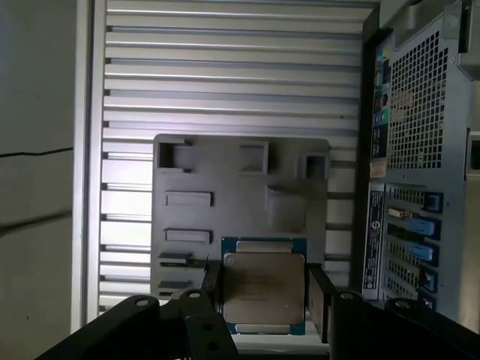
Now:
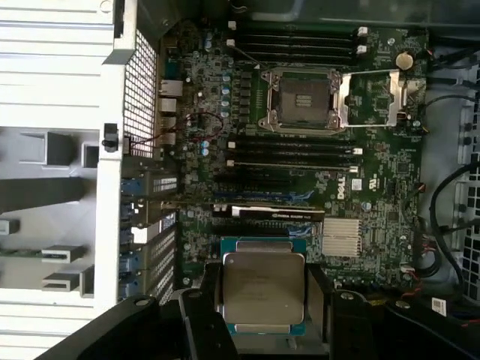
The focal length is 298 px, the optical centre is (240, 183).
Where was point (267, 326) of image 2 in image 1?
moved
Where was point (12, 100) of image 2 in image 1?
[205, 107]
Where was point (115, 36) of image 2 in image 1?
[460, 50]
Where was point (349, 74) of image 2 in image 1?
out of view
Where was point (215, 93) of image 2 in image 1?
hidden
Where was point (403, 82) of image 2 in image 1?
out of view
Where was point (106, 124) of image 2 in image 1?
[473, 141]
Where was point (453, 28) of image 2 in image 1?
out of view
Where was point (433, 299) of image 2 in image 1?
out of view
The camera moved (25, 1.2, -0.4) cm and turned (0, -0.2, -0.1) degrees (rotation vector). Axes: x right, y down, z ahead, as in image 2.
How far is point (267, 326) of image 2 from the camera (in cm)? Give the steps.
In image 1: it moved, so can't triangulate
Estimated depth ≈ 15.7 cm
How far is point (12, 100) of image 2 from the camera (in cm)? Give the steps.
In image 1: (205, 107)
Lens distortion: small
With the camera's turn undone = (205, 107) rotated by (0, 0.2, 0.1) degrees = (206, 107)
Disparity in x = 206 - 12 = 194 px
Pixels from centre = 206 - 240 = -34 px
Depth = (focal length * move right - pixels from centre * move ahead) / disparity = (298 * 25 - (-34) * (-0.4)) / 194 = (7450 - 13.6) / 194 = 7436.4 / 194 = 38.3 cm
